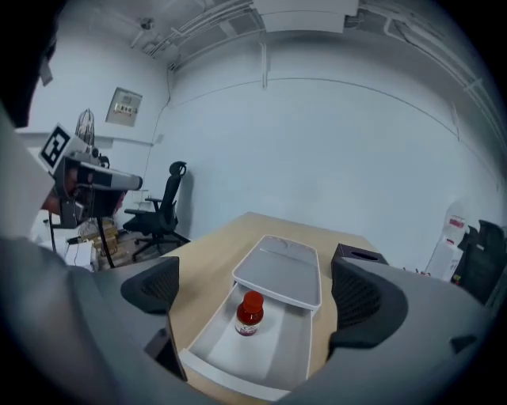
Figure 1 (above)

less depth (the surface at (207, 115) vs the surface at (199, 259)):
the surface at (199, 259)
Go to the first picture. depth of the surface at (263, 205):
108.6 cm
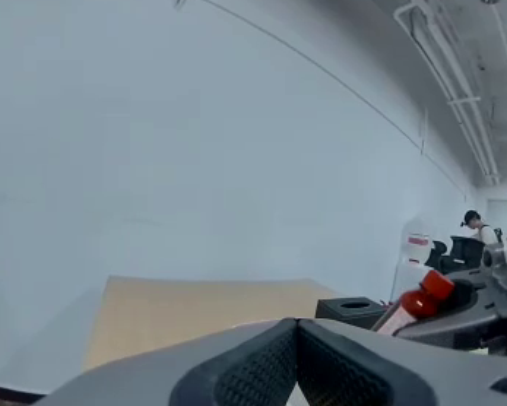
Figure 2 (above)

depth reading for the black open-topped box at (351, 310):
52.7 cm
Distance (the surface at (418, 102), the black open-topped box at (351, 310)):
256.7 cm
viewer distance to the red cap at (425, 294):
16.3 cm
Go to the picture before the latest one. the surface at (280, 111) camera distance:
92.5 cm
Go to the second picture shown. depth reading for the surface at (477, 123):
178.7 cm
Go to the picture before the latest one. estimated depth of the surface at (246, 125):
105.5 cm
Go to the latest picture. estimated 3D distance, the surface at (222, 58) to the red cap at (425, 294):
122.3 cm
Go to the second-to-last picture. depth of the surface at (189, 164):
138.3 cm
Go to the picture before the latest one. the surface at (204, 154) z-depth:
128.2 cm
